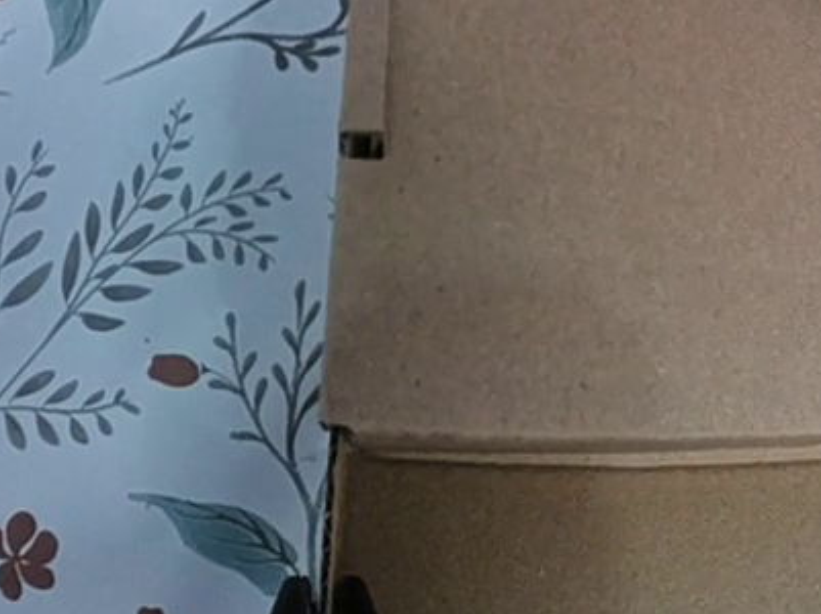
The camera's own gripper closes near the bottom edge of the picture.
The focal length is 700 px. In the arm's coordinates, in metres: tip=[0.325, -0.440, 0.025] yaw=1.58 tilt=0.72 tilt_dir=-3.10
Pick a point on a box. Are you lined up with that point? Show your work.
Box: pixel (652, 383)
Spot straight below the gripper: (327, 582)
Error right in the picture ≈ 0.038 m
Error up in the picture ≈ 0.030 m
Picture right, in the arm's axes = (cos(yaw), sin(yaw)) = (cos(1.58), sin(1.58)) = (-0.009, 1.000)
Picture up, in the arm's axes = (-sin(yaw), cos(yaw)) = (-1.000, -0.009)
Move = error right × picture right + error up × picture up = 0.038 × (-0.009, 1.000) + 0.030 × (-1.000, -0.009) = (-0.030, 0.038) m
Target = tip + move = (0.325, -0.440) + (-0.030, 0.038) = (0.295, -0.402) m
Distance to move = √((-0.030)² + 0.038²) = 0.048 m
Lined up (within 0.02 m)? 0.048 ≥ 0.02, so no
